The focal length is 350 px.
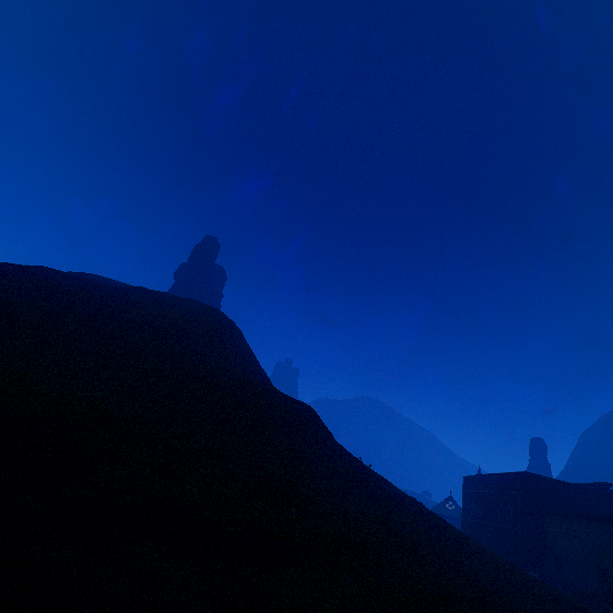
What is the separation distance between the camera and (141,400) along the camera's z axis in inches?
805

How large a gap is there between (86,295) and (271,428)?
23.2m

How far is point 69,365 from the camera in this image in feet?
68.2

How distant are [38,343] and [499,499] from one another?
54.0 metres

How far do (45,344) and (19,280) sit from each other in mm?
12642

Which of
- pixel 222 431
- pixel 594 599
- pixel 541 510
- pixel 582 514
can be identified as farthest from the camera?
pixel 541 510

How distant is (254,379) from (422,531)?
1901cm

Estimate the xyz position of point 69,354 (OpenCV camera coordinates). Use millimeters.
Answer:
(-15099, 3124, 22423)

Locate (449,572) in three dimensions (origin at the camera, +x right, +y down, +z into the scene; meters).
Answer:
(9.44, 17.62, 22.63)

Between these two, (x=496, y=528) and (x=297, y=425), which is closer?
(x=297, y=425)

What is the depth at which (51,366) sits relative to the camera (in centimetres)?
1976

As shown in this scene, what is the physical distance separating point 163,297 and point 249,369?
15992 millimetres

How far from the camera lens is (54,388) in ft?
56.4

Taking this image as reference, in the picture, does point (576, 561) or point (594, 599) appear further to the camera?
point (576, 561)

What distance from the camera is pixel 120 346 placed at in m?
26.4

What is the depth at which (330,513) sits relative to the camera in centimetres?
2041

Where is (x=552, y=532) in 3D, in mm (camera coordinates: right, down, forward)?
(27418, 25372, 38123)

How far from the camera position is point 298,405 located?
3171 cm

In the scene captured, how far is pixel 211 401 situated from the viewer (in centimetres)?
2333

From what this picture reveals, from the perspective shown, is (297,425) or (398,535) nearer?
(398,535)

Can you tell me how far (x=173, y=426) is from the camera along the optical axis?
743 inches

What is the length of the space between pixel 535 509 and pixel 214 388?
139ft

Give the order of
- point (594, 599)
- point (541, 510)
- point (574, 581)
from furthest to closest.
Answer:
point (541, 510) → point (574, 581) → point (594, 599)
